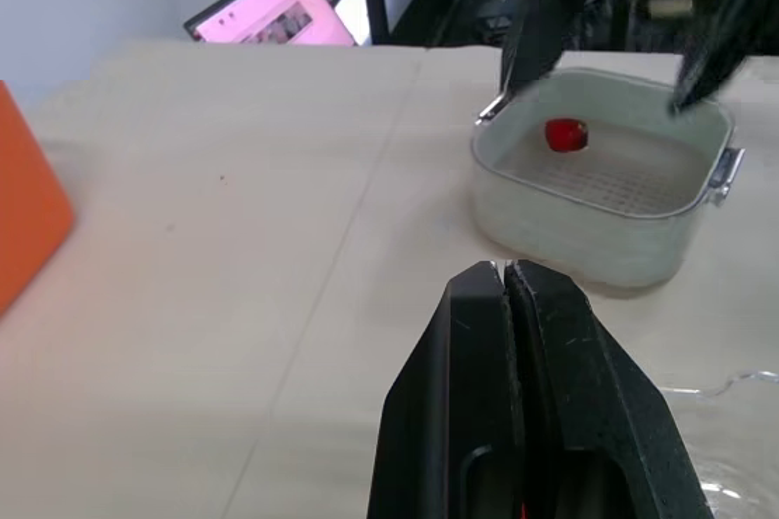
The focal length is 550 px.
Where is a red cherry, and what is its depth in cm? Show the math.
Location: (566, 132)
Endpoints: (546, 135), (587, 135)
Size in pixels = 587 - 546 = 41 px
Actual size ≈ 3.1 cm
Distance from the camera = focal length × actual size / size in pixels = 550 × 3.1 / 41 = 41.6 cm
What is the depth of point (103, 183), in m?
0.47
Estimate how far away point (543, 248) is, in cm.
35.0
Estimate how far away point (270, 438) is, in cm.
29.2
